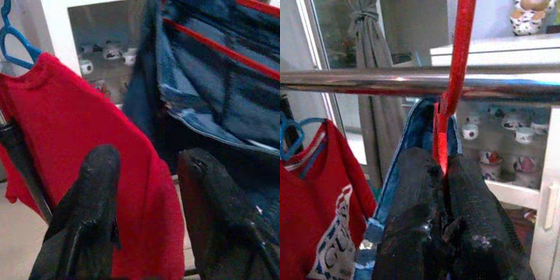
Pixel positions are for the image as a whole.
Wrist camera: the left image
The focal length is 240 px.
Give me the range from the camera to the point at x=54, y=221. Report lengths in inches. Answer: Depth: 2.5 in.
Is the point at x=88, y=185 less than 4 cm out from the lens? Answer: No
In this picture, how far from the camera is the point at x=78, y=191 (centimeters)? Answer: Roughly 6.7 cm from the viewpoint.
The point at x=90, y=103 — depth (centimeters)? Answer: Roughly 20.2 cm.
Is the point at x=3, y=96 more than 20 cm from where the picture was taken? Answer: Yes
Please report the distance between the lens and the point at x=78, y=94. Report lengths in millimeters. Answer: I'd estimate 207 mm.
